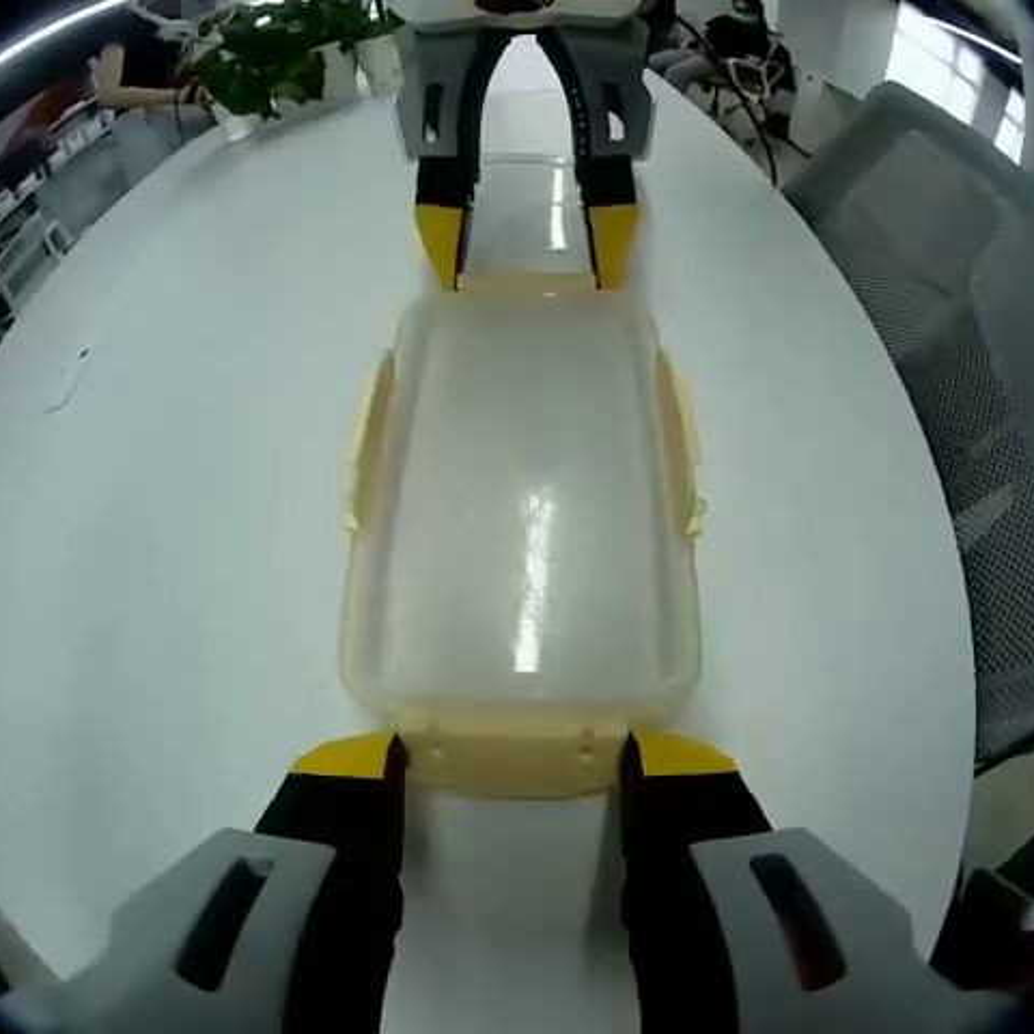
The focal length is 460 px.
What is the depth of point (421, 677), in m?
0.12
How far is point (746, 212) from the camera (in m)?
0.24
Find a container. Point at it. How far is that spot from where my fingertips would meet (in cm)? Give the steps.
Where the fingertips would meet: at (524, 697), depth ≈ 12.4 cm
Container: at (522, 625), depth ≈ 12.8 cm
Ahead = object depth - fingertip depth = 12.8 - 12.4 = 0.4 cm
Right of the fingertips ≈ -0.1 cm
Down from the fingertips ≈ -2.1 cm
Straight-line distance = √(ahead² + right² + down²) = √(0.4² + (-0.1)² + (-2.1)²) = 2.1 cm
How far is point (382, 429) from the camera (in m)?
0.15
